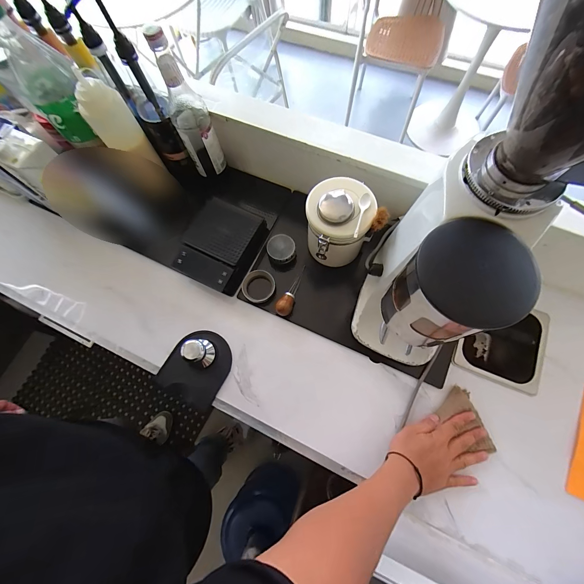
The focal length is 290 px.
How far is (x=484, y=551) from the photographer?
47.4 centimetres

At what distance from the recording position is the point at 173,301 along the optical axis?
2.083 feet

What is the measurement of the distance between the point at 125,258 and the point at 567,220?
853 millimetres

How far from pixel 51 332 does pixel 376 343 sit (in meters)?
1.488

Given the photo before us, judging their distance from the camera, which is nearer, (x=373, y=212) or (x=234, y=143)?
(x=373, y=212)

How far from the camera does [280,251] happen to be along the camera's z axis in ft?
2.049

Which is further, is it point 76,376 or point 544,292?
point 76,376

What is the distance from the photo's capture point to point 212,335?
60.3 centimetres

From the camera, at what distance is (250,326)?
0.617 m

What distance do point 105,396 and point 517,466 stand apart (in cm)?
150.3

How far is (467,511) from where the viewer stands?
1.610ft

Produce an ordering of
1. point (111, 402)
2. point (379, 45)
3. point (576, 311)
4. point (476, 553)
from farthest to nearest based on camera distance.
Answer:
point (379, 45)
point (111, 402)
point (576, 311)
point (476, 553)

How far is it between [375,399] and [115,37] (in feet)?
2.543

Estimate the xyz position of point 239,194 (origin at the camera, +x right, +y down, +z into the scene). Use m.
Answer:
(-0.132, -0.245, 0.730)

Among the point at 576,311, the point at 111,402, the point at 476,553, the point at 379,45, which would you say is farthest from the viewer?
the point at 379,45

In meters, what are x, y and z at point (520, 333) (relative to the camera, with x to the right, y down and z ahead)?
(0.457, 0.083, 0.578)

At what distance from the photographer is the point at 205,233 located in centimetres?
60.7

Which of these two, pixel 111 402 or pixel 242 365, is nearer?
pixel 242 365

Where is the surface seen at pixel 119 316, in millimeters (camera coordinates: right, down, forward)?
(-374, 52, 627)

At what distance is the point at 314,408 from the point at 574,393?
0.481 meters

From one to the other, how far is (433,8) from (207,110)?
172.2cm

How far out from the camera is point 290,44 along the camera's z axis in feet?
5.408

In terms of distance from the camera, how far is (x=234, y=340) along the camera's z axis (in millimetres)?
605
